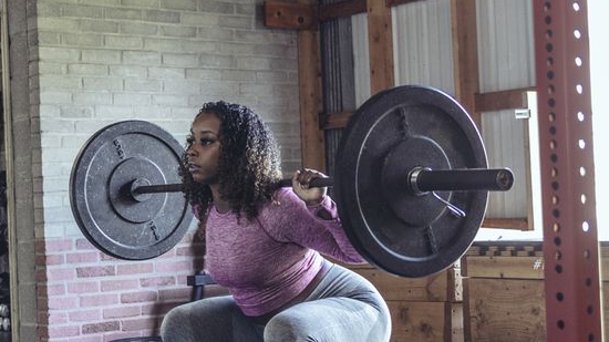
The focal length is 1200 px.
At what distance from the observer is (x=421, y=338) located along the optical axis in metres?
5.71

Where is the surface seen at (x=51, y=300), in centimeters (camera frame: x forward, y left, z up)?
(628, 133, -68)

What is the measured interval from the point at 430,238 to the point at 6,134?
3.93 metres

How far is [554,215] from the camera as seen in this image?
2.51 metres

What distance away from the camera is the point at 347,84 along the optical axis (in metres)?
7.10

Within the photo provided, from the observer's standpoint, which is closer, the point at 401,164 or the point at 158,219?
the point at 401,164

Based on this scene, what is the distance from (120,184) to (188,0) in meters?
2.63

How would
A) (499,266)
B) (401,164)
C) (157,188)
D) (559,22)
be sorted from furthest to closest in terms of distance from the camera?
(499,266), (157,188), (401,164), (559,22)

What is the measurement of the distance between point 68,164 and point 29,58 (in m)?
0.59

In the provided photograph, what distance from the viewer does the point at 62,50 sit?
6.35 metres

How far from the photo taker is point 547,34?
2.54m

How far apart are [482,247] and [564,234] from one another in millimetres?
2811

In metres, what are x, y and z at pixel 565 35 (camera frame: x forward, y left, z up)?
(2.52, -0.54, 0.28)

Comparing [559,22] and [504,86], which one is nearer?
[559,22]

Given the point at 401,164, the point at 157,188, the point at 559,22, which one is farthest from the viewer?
the point at 157,188

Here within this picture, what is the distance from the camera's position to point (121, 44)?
6582 mm

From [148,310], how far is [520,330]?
2.34m

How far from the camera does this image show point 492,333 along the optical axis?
5278 millimetres

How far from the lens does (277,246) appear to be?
362 cm

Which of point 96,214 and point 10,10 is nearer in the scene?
point 96,214

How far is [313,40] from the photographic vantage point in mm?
7305

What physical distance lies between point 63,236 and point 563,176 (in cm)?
425

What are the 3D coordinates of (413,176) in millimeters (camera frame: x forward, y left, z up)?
(2983, -270, -14)
